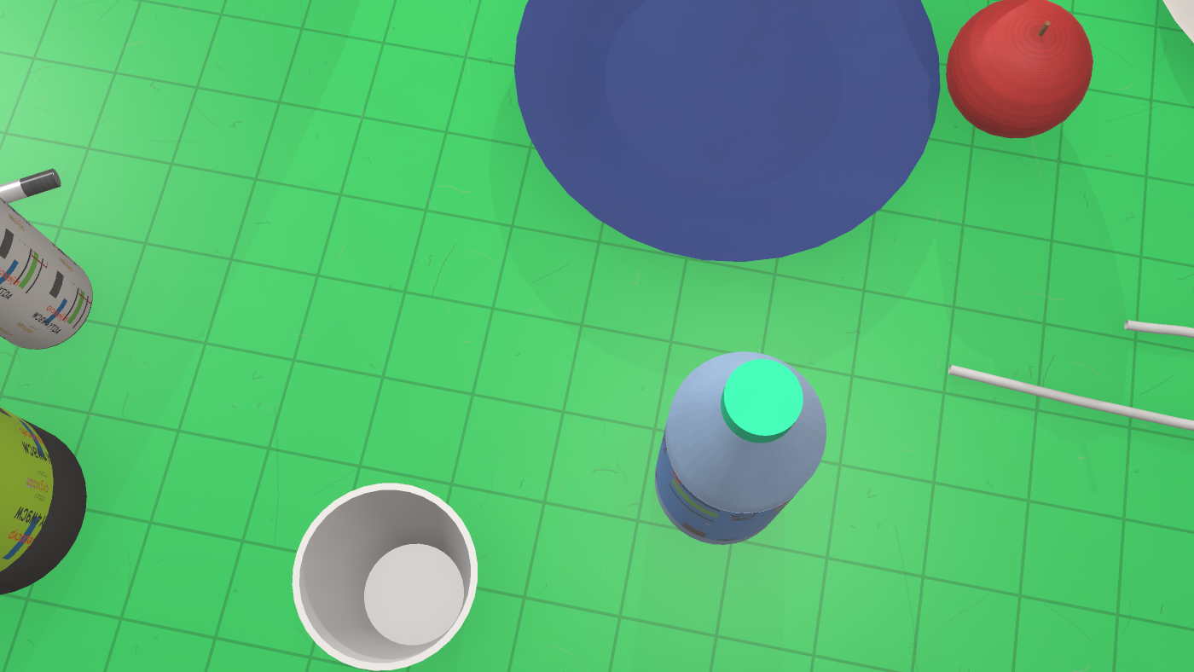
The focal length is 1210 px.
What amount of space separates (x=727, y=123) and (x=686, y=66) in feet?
0.138

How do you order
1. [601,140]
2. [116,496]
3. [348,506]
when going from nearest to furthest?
[348,506]
[116,496]
[601,140]

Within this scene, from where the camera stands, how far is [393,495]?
532mm

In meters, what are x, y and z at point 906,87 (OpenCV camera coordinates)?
(0.171, -0.137, 0.667)

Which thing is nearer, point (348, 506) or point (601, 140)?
point (348, 506)

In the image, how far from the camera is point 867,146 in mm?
661

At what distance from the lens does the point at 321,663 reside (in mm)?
590

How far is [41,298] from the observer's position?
23.30 inches

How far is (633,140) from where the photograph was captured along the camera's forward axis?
0.670 m

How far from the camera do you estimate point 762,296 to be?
647mm

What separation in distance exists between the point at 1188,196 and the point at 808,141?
0.211 m

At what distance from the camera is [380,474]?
24.34 inches

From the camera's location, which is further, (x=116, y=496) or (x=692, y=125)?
(x=692, y=125)

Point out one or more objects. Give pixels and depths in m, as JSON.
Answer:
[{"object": "cup", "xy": [385, 576], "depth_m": 0.599}]

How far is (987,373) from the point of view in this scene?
24.81 inches

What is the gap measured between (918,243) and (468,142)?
25.4cm

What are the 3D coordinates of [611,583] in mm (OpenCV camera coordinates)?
(7, 124, 602)

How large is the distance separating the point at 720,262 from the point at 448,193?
0.154 meters
